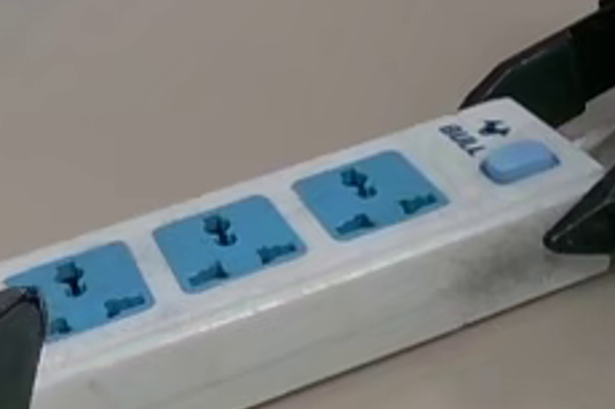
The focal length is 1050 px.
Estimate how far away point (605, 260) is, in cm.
30.8
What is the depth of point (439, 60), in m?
0.42
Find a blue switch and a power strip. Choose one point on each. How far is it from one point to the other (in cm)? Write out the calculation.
Blue switch: at (520, 159), depth ≈ 29.7 cm
Power strip: at (199, 308), depth ≈ 26.6 cm
Difference in the image plane ≈ 9.7 cm
Depth difference = 29.7 - 26.6 = 3.1 cm
Distance = √(difference in the image plane² + depth difference²) = √(9.7² + 3.1²) = 10.2 cm
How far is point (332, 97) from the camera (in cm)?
40.9
